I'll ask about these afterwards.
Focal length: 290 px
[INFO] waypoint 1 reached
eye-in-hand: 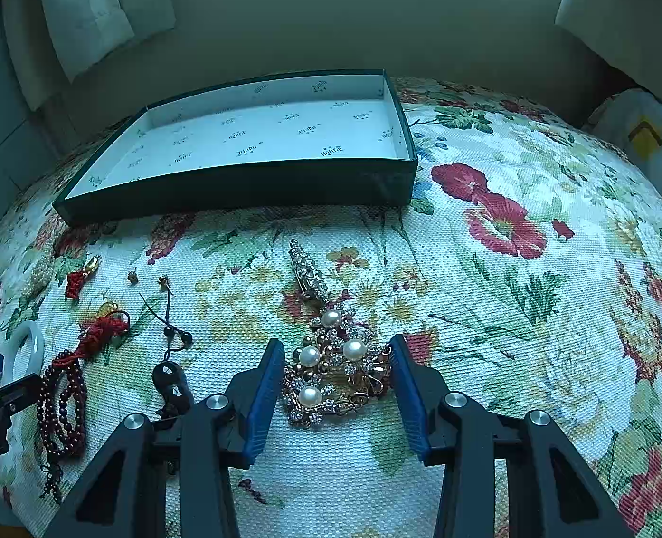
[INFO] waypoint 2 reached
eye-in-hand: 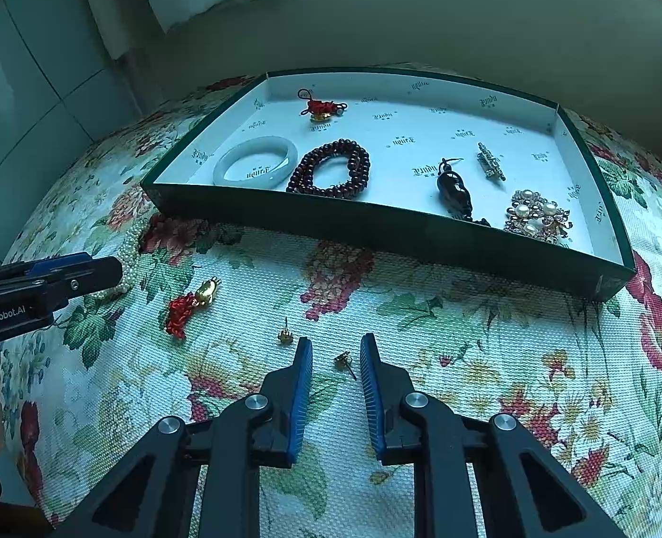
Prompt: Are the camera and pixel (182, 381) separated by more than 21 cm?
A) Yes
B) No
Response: B

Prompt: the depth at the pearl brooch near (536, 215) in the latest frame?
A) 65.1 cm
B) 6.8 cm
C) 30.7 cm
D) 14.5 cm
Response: D

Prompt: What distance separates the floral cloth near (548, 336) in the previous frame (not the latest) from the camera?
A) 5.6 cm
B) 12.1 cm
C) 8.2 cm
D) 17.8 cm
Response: B

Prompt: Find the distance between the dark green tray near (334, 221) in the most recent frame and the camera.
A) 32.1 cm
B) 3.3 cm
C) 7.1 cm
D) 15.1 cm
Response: D

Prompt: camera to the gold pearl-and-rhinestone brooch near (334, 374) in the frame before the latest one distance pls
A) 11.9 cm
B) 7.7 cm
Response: A

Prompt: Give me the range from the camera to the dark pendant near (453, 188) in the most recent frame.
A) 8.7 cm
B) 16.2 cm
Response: B

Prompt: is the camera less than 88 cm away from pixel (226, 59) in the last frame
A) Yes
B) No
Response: A

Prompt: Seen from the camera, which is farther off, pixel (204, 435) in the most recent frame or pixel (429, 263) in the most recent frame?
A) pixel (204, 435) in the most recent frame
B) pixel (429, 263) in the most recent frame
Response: B

